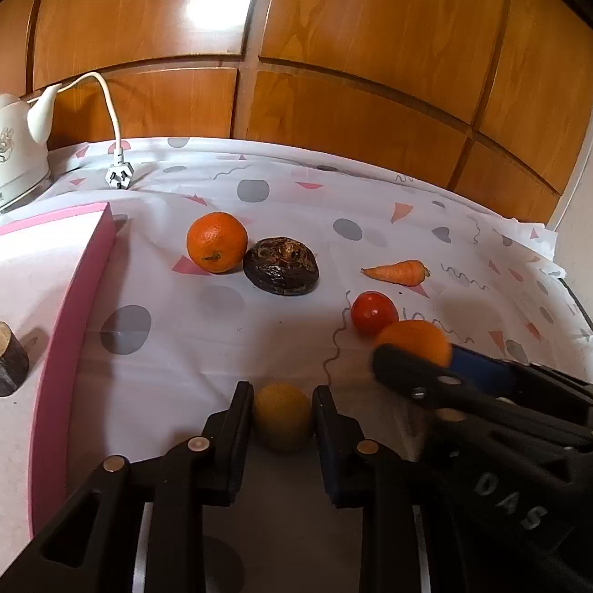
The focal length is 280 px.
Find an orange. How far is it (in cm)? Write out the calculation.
Pixel: (216, 237)
Endpoints: (195, 263), (238, 220)
Size in the image = √((238 − 195)² + (263 − 220)²) = 61 px
Physical size ≈ 3.7 cm
Distance = focal length × physical size ÷ size in the image = 280 × 3.7 ÷ 61 = 17.0 cm
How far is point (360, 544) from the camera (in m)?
0.082
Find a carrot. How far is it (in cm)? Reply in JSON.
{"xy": [409, 273], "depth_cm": 20.6}
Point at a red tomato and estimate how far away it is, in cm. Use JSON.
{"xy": [373, 311], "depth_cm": 15.6}
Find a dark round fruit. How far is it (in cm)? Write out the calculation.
Pixel: (279, 264)
Endpoints: (243, 266), (317, 266)
Size in the image = 317 − 243 = 74 px
Physical size ≈ 4.7 cm
Distance = focal length × physical size ÷ size in the image = 280 × 4.7 ÷ 74 = 17.8 cm
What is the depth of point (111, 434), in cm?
9.4
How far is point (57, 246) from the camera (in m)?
0.164
